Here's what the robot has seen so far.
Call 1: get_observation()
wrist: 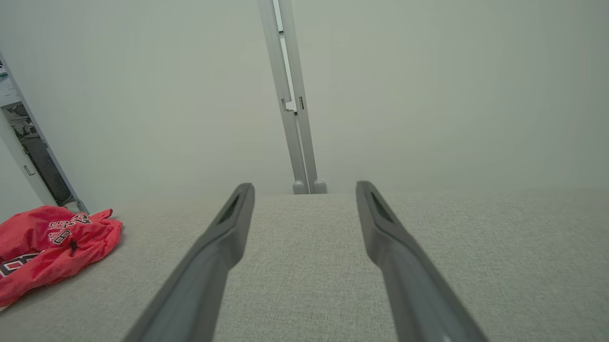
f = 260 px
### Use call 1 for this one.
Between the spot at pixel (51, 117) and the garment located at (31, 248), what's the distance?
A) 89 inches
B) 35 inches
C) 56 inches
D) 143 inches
B

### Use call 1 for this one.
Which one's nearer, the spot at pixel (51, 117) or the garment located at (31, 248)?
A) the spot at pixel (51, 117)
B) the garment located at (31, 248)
B

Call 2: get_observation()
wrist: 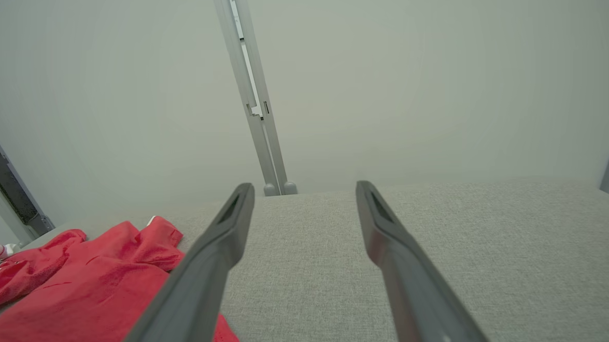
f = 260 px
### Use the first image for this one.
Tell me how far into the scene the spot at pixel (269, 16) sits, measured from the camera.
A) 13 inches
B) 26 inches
B

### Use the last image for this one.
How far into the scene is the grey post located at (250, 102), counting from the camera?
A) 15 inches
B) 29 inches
B

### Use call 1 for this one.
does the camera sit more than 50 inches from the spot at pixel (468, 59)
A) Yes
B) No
B

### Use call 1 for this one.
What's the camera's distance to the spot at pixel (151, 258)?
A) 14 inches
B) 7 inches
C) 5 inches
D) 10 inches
A

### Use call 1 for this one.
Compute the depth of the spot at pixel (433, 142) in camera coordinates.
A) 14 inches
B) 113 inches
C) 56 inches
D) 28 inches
D

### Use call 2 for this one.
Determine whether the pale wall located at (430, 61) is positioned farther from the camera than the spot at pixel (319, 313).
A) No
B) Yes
B

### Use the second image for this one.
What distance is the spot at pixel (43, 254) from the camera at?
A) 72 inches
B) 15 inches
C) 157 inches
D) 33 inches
B

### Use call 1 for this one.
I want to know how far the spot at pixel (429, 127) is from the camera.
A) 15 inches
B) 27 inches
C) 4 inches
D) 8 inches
B

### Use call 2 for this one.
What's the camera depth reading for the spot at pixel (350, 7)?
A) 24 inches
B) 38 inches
A

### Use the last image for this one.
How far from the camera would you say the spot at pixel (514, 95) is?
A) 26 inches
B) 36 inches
A

